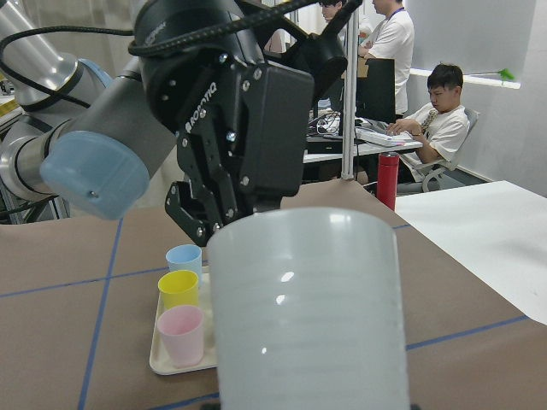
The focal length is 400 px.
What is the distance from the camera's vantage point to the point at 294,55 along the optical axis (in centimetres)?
27.4

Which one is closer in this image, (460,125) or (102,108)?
(102,108)

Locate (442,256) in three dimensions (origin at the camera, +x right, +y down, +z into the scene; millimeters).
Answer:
(401, 127, 945)

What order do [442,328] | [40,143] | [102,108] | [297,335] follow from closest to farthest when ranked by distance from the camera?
1. [297,335]
2. [102,108]
3. [40,143]
4. [442,328]

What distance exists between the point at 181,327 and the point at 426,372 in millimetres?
416

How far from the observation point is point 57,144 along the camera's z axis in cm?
30.9

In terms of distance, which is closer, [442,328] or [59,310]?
[442,328]

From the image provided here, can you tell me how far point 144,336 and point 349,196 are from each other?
0.787 metres

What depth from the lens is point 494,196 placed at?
1.483m

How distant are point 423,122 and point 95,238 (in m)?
2.064

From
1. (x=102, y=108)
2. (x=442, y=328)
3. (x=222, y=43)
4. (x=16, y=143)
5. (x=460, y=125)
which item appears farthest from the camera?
(x=460, y=125)

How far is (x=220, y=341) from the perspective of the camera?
6.35 inches

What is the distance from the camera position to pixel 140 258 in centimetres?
101.0

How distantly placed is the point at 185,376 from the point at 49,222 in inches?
32.38

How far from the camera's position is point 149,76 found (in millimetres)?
236

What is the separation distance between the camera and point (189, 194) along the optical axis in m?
0.269

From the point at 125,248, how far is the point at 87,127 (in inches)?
31.66

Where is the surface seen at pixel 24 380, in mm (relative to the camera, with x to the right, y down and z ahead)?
(-423, 299, 664)

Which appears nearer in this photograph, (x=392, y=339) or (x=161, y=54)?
(x=392, y=339)

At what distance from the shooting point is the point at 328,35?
26.2 centimetres

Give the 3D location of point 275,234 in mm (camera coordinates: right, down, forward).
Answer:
(0, 12, 150)

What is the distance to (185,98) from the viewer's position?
248 millimetres

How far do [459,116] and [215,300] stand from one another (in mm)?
2470
